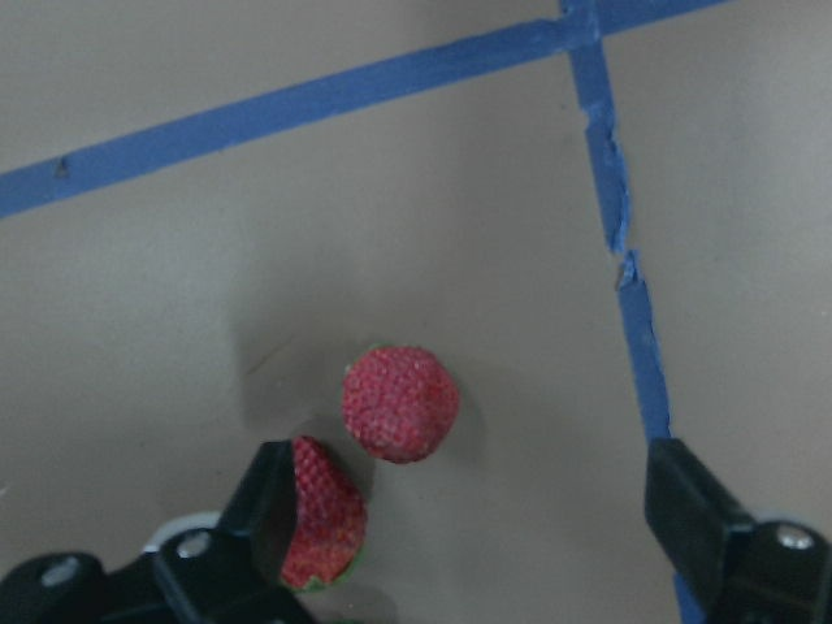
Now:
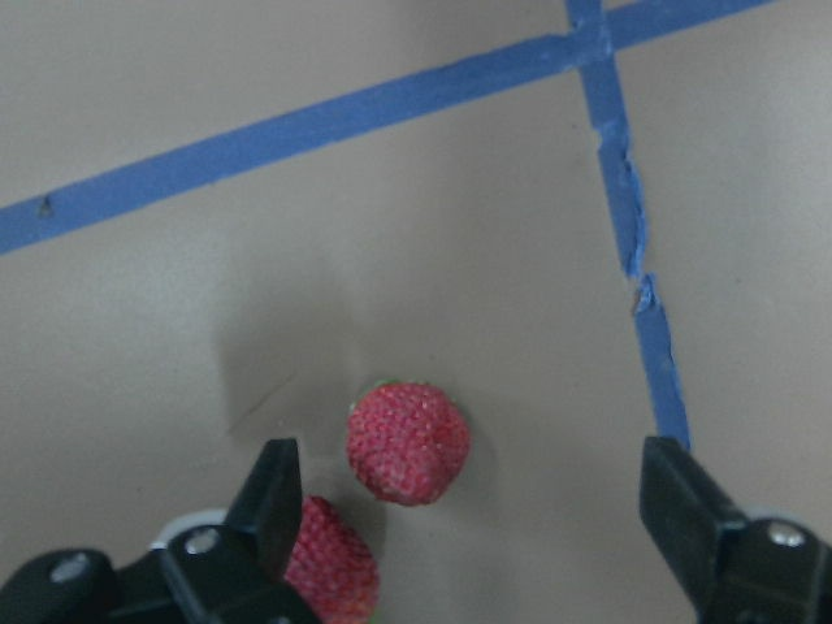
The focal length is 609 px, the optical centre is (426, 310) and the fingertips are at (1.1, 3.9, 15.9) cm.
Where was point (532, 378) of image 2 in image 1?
[519, 347]
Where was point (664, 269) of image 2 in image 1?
[647, 246]
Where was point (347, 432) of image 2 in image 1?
[343, 390]
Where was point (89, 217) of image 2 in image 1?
[102, 179]
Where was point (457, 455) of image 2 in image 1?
[447, 413]
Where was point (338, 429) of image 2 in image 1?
[335, 387]
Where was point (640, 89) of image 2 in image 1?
[625, 73]
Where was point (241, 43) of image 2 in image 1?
[251, 19]
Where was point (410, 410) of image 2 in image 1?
[402, 369]
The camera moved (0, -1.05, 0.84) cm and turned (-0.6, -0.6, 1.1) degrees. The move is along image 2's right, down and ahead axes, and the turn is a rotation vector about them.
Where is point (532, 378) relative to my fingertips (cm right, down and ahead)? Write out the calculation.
Match in image 1: (519, 347)
Lens distortion: small
With the camera's turn undone = (519, 347) rotated by (0.6, 0.6, -1.1) degrees = (526, 339)
Shift in y = 339 - 378 = -39 px
Pixels from centre = 339 - 310 = 29 px
Depth = (focal length * move down - pixels from centre * move ahead) / shift = (609 * (-1.05) - 29 * 0.84) / (-39) = (-639.45 - 24.36) / (-39) = -663.81 / (-39) = 17.0 cm
Right of the camera = (x - centre x) * depth / focal length = (532 - 426) * 17.0 / 609 = 3.0 cm
Down from the camera = (y - centre y) * depth / focal length = (378 - 310) * 17.0 / 609 = 1.9 cm
From the fingertips = (right, down, depth) - fingertips = (3.0, 1.9, 17.0) - (1.1, 3.9, 15.9) = (1.9, -2.0, 1.1) cm
Would the fingertips close on that exact spot? maybe
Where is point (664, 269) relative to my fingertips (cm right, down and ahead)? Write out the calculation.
Match in image 1: (647, 246)
Lens distortion: small
With the camera's turn undone = (647, 246) rotated by (0.6, 0.6, -1.1) degrees = (653, 235)
Shift in y = 235 - 269 = -34 px
Pixels from centre = 235 - 310 = -75 px
Depth = (focal length * move down - pixels from centre * move ahead) / shift = (609 * (-1.05) - (-75) * 0.84) / (-34) = (-639.45 - (-63)) / (-34) = -576.45 / (-34) = 17.0 cm
Right of the camera = (x - centre x) * depth / focal length = (664 - 426) * 17.0 / 609 = 6.6 cm
Down from the camera = (y - centre y) * depth / focal length = (269 - 310) * 17.0 / 609 = -1.1 cm
From the fingertips = (right, down, depth) - fingertips = (6.6, -1.1, 17.0) - (1.1, 3.9, 15.9) = (5.5, -5.0, 1.1) cm
Would the fingertips close on that exact spot? no
